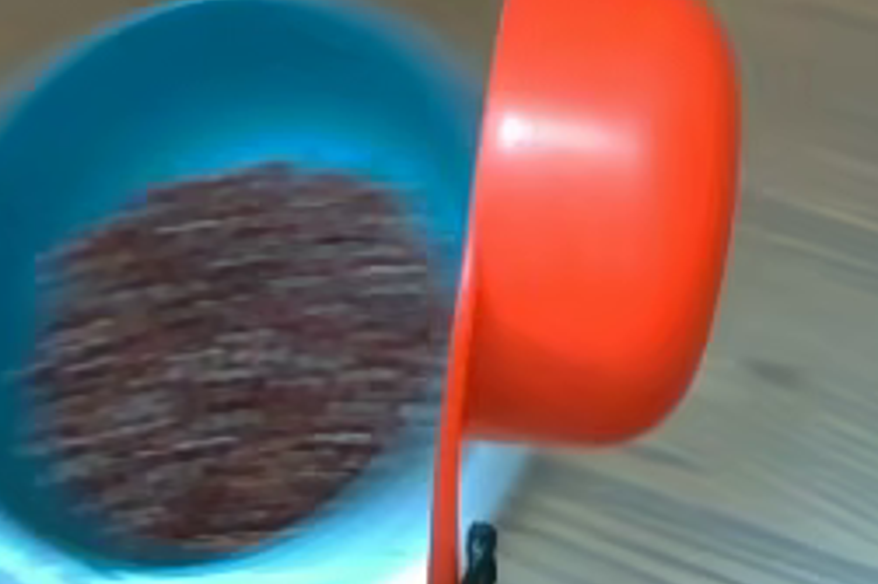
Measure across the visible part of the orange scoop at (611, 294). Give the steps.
True size: about 2.8 cm
Opposite edges: (463, 272), (712, 310)
Apparent size = sqrt((712 - 463)^2 + (310 - 272)^2) = 252 px
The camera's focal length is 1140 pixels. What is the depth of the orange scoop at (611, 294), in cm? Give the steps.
Depth = focal length * true size / apparent size = 1140 * 2.8 / 252 = 12.7 cm
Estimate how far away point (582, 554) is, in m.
0.352
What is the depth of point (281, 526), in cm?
31.2
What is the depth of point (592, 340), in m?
0.122
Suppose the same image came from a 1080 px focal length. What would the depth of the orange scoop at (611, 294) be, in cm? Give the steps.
Depth = focal length * true size / apparent size = 1080 * 2.8 / 252 = 12.0 cm
